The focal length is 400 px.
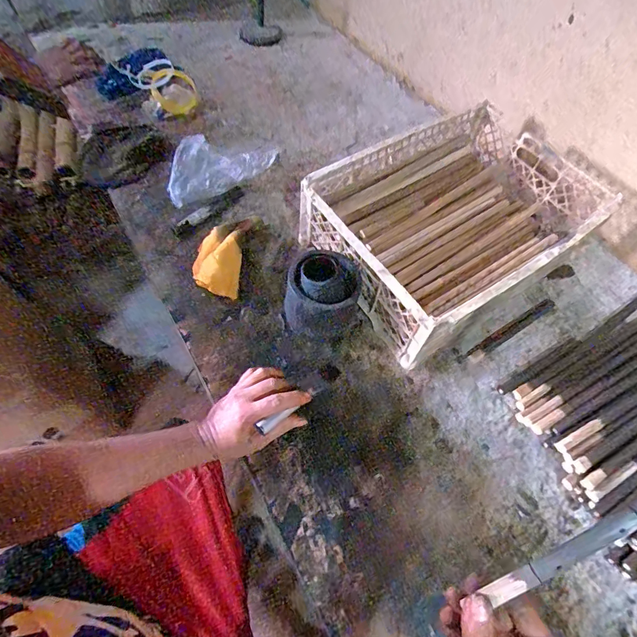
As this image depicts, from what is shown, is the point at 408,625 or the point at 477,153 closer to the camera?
the point at 408,625

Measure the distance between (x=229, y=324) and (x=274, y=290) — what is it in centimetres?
8.7

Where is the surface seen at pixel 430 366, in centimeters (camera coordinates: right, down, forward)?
(16.8, 7.3, 60.5)

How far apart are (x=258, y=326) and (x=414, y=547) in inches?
14.30

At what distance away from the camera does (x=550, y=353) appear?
623mm

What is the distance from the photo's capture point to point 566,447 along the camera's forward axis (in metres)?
0.52

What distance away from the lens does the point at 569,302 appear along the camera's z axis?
672 millimetres

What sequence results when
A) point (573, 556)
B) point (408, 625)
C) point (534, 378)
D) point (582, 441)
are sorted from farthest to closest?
point (534, 378) → point (582, 441) → point (408, 625) → point (573, 556)

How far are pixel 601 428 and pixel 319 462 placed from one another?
1.230 ft

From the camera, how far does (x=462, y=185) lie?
69.3cm

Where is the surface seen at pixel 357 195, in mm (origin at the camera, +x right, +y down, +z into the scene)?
(64, -200, 656)

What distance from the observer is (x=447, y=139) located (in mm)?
726

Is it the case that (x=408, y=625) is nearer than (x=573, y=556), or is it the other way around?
(x=573, y=556)

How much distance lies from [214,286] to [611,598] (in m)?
0.65

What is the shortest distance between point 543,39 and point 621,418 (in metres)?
0.65

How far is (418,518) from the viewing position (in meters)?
0.50

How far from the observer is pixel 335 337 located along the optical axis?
62.1cm

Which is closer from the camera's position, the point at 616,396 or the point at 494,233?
the point at 616,396

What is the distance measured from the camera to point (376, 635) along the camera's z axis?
1.453 ft

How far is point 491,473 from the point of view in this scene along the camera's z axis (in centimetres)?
53.6

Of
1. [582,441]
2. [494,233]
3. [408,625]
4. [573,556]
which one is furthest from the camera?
[494,233]

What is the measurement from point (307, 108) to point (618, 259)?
70.6 centimetres

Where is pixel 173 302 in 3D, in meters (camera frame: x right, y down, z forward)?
(-0.229, -0.025, 0.635)
